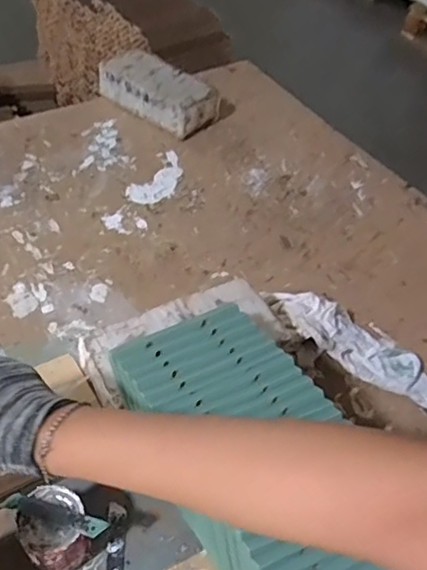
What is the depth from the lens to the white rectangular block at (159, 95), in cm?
104.5
